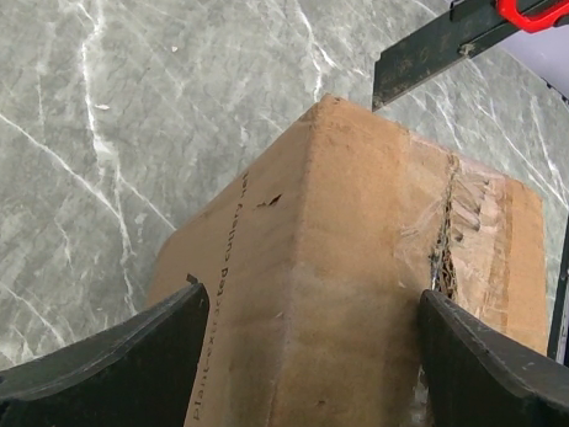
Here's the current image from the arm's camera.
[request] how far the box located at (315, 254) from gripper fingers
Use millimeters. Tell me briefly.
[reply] Around 23 millimeters, I'd say.
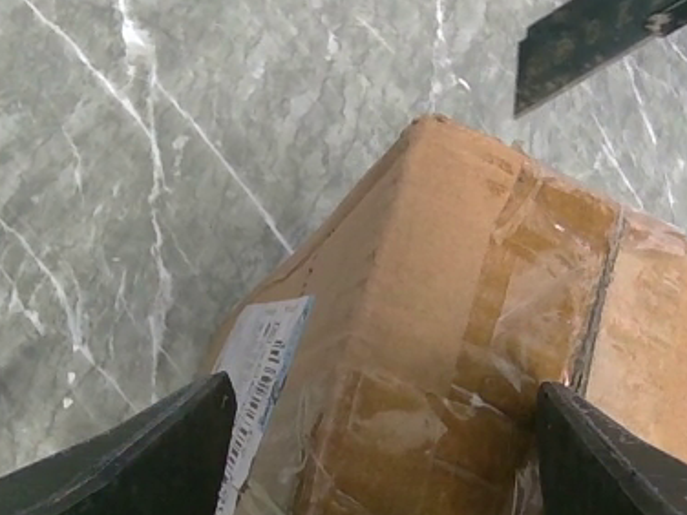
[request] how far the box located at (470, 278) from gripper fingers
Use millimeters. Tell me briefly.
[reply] Around 30 millimeters, I'd say.
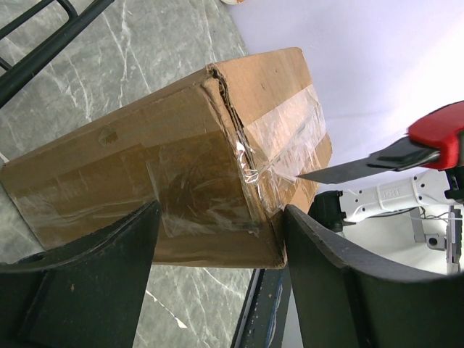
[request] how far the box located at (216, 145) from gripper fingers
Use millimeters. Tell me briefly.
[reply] Around 45 millimeters, I'd say.
